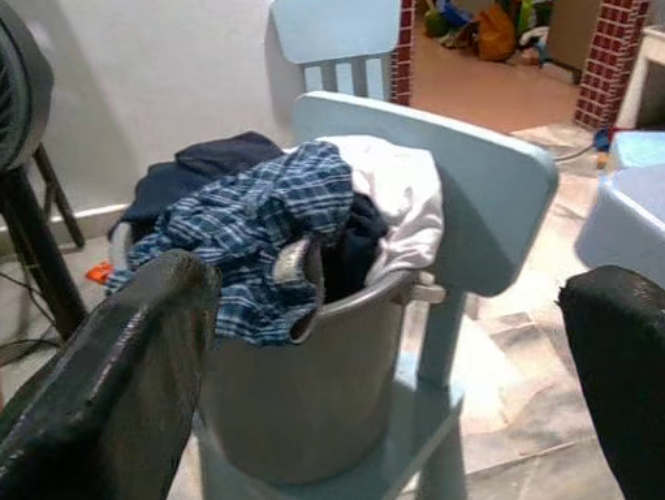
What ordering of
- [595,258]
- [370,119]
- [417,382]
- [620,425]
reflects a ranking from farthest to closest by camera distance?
[417,382], [370,119], [595,258], [620,425]

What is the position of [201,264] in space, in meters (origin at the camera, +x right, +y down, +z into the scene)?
(-0.024, 0.003, 0.098)

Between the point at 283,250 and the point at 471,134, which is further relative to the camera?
the point at 471,134

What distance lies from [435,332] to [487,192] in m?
0.220

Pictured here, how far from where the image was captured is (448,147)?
1.930ft

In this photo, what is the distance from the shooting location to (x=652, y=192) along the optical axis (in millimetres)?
246

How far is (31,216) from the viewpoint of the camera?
824mm

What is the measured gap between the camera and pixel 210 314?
0.100 metres

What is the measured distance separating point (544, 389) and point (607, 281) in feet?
3.631

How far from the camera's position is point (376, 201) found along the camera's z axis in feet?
1.827

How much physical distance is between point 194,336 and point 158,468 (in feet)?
0.073

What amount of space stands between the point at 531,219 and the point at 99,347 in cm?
54.3

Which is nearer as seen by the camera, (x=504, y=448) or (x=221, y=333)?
(x=221, y=333)

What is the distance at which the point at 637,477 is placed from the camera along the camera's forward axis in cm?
7.7

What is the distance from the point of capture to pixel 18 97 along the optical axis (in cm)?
61.2

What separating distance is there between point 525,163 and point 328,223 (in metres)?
0.242

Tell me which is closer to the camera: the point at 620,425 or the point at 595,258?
the point at 620,425

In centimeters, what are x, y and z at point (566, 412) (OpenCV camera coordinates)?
(46.9, 32.5, 103.3)

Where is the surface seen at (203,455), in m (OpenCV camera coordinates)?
(-0.195, 0.310, 0.793)

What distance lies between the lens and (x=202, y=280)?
95 mm

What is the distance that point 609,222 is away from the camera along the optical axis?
252 mm

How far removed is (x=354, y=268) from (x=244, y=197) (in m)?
0.132

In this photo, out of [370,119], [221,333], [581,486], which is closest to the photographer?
[221,333]
